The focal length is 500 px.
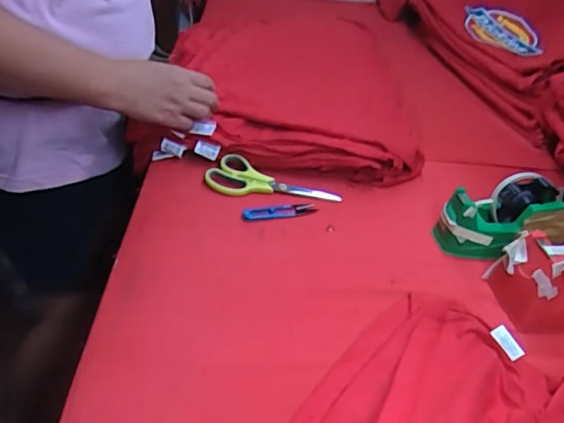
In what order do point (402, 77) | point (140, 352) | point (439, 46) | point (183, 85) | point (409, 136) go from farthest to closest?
point (439, 46)
point (402, 77)
point (409, 136)
point (183, 85)
point (140, 352)

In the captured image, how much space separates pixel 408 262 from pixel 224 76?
0.415m

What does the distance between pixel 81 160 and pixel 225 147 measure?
23.1 cm

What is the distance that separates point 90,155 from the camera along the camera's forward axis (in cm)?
78.9

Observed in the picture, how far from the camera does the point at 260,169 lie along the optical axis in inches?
28.92

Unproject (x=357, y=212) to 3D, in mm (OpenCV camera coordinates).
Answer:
(104, 2, 692)

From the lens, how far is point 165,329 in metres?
0.501

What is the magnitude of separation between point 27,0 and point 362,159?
0.475 m

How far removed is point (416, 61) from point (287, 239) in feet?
2.235

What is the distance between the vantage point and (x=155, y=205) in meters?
0.658

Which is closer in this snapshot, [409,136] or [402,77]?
[409,136]

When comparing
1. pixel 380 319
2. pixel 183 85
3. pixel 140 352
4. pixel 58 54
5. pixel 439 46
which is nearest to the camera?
pixel 140 352

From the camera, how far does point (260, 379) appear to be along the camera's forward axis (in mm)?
469

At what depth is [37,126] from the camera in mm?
690

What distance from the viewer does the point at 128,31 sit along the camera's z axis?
725mm

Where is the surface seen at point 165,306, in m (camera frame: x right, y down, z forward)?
(-0.122, 0.099, 0.524)

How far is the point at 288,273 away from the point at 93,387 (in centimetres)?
23.7

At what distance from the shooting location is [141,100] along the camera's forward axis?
0.641 meters

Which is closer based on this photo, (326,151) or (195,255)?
(195,255)

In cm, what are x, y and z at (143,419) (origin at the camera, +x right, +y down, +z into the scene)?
(-11.9, 17.8, 43.1)

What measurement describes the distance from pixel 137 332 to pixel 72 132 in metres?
0.377

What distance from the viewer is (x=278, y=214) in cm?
67.0

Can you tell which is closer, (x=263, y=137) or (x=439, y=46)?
(x=263, y=137)
